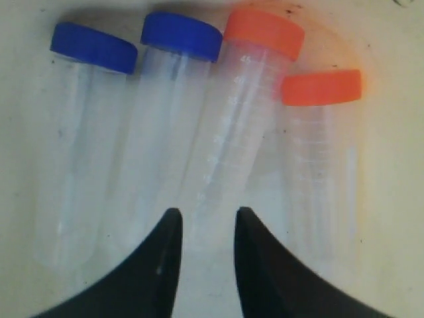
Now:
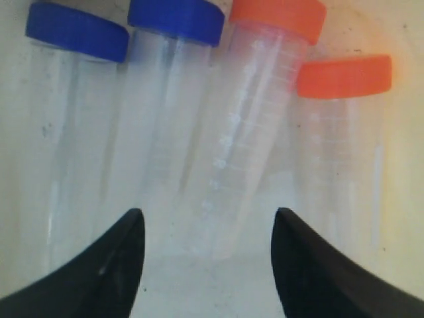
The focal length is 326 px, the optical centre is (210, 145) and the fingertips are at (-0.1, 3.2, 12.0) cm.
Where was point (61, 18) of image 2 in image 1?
[82, 36]
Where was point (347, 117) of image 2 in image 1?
[325, 122]
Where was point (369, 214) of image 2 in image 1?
[346, 209]
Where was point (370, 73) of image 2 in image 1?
[342, 84]
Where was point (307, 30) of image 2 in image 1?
[287, 48]
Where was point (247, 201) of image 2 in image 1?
[238, 194]
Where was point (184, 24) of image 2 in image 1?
[188, 42]
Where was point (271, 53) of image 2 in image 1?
[258, 67]
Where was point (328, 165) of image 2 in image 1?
[309, 164]
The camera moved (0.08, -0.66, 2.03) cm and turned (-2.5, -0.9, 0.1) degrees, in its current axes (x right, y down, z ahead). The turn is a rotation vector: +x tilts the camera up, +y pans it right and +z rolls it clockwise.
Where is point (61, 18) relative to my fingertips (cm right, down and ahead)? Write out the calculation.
Match in image 1: (82, 36)
Lens distortion: small
Corrected for the turn = (82, 36) rotated by (2.5, 0.9, -0.1) degrees = (86, 21)
Shift in x = 86 - 61 = 25 px
Pixels from centre = 86 - 210 = -124 px
Depth = (focal length * move right - pixels from centre * move ahead) / shift = (326 * 0.08 - (-124) * 2.03) / 25 = (26.08 - (-251.72)) / 25 = 277.8 / 25 = 11.1 cm
Right of the camera = (x - centre x) * depth / focal length = (61 - 210) * 11.1 / 326 = -5.1 cm
Down from the camera = (y - centre y) * depth / focal length = (18 - 145) * 11.1 / 326 = -4.3 cm
Offset = (right, down, depth) - fingertips = (-5.1, -4.3, 11.1) - (-0.1, 3.2, 12.0) = (-5.0, -7.5, -0.9) cm
Would the fingertips close on that exact spot? no
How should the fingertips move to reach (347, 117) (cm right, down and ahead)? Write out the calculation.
Match in image 1: (325, 122)
Lens distortion: small
Corrected for the turn = (325, 122) rotated by (2.5, 0.9, -0.1) degrees = (331, 107)
Shift in x = 331 - 347 = -16 px
Pixels from centre = 331 - 210 = 121 px
Depth = (focal length * move right - pixels from centre * move ahead) / shift = (326 * 0.08 - 121 * 2.03) / (-16) = (26.08 - 245.63) / (-16) = -219.55 / (-16) = 13.7 cm
Right of the camera = (x - centre x) * depth / focal length = (347 - 210) * 13.7 / 326 = 5.8 cm
Down from the camera = (y - centre y) * depth / focal length = (117 - 145) * 13.7 / 326 = -1.2 cm
Offset = (right, down, depth) - fingertips = (5.8, -1.2, 13.7) - (-0.1, 3.2, 12.0) = (5.9, -4.4, 1.7) cm
Would the fingertips close on that exact spot? no
